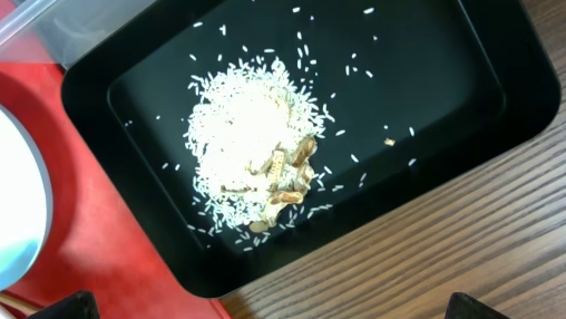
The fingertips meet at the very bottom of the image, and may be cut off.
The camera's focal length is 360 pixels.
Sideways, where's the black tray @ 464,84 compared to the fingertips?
13.0 cm right.
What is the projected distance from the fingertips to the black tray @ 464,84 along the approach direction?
17.7 cm.
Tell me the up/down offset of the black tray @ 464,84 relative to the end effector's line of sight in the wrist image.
2.7 cm up.
